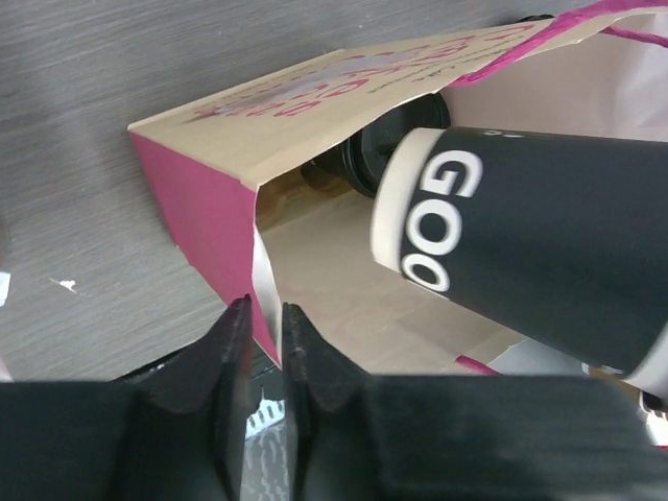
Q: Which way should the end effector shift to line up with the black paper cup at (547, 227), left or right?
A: Right.
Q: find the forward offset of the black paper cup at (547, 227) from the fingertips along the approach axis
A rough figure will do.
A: Around 0.01 meters.
